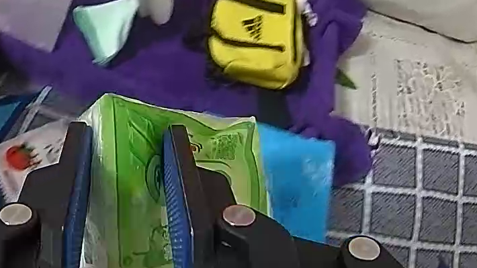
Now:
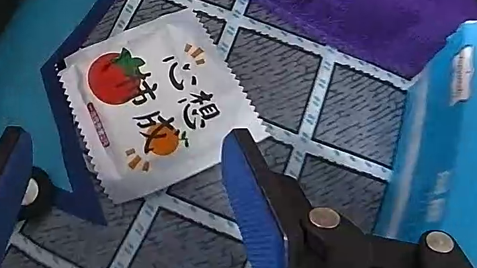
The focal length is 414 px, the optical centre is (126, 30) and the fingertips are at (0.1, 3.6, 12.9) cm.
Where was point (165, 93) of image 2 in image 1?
[46, 164]
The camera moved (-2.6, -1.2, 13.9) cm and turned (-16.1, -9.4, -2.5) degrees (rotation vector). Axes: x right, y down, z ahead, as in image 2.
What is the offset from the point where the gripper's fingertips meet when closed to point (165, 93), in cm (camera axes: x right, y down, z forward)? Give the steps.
In image 1: (46, 164)
Lens distortion: too large to triangulate
Estimated depth ≈ 15.3 cm
Right of the camera = (x - centre x) · depth / focal length = (165 - 126) · 15.3 / 414 = 1.4 cm
Down from the camera = (y - centre y) · depth / focal length = (93 - 30) · 15.3 / 414 = 2.3 cm
Offset = (right, down, depth) - fingertips = (1.4, 2.3, 15.3) - (0.1, 3.6, 12.9) = (1.3, -1.3, 2.4) cm
Between the fingers? no
